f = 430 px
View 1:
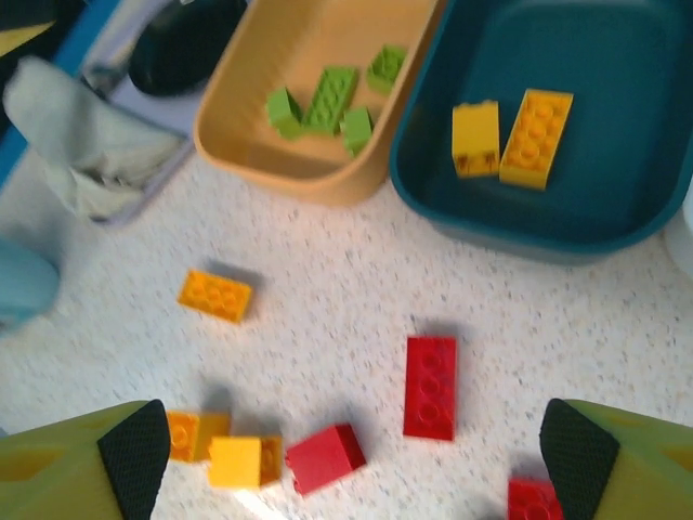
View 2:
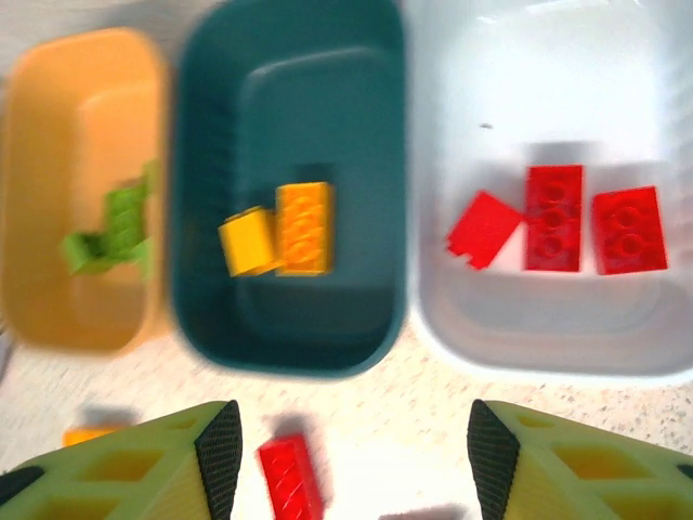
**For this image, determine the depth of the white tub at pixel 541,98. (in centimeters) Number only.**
27.8

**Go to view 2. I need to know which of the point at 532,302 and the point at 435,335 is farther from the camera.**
point at 532,302

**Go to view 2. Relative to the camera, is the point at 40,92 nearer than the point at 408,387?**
no

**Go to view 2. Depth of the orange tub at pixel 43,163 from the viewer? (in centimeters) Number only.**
36.9

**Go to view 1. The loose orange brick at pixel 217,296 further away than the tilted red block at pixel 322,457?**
yes

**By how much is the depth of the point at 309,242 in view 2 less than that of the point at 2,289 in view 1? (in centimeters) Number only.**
7.6

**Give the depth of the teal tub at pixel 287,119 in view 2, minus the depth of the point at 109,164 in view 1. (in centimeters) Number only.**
-5.9

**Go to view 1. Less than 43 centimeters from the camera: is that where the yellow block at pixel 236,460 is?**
yes

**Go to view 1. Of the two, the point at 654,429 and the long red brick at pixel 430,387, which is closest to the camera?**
point at 654,429

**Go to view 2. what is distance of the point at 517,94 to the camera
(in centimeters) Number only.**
28.3

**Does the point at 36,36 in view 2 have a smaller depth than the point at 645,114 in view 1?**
no

